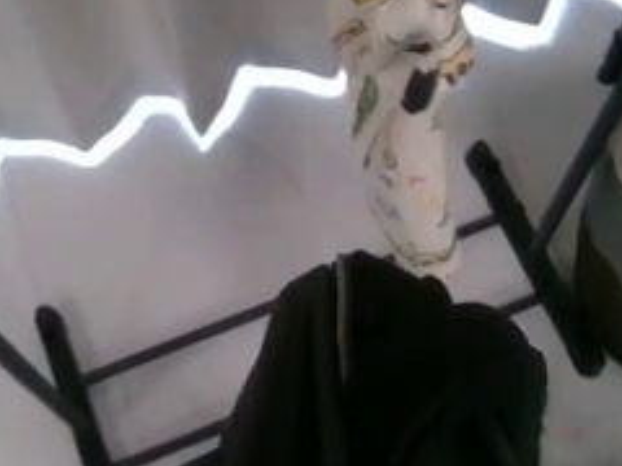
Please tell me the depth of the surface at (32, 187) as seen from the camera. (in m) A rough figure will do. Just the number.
1.3
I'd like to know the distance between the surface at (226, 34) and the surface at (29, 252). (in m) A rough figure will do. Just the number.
0.5
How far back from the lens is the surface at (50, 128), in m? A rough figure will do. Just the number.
1.4
